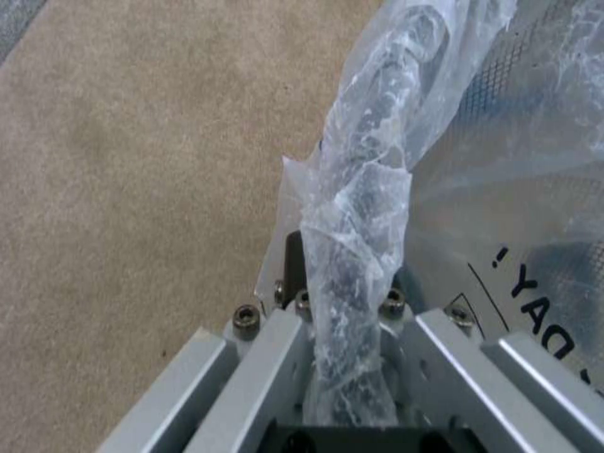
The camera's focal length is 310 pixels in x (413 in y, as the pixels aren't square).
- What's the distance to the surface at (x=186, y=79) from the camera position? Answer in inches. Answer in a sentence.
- From the viewpoint of this photo, the surface at (x=186, y=79) is 18.9 inches away.
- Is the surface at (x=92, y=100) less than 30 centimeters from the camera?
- nope
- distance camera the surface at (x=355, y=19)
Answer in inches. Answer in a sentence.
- The surface at (x=355, y=19) is at a depth of 22.9 inches.
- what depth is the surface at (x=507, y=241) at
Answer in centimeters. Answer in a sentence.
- The z-distance from the camera to the surface at (x=507, y=241) is 19.8 centimeters.
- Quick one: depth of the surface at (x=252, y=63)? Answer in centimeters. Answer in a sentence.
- From the lens, the surface at (x=252, y=63) is about 50.9 centimeters away.
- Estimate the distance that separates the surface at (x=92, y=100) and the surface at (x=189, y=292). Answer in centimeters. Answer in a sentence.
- The distance of the surface at (x=92, y=100) from the surface at (x=189, y=292) is about 26.9 centimeters.
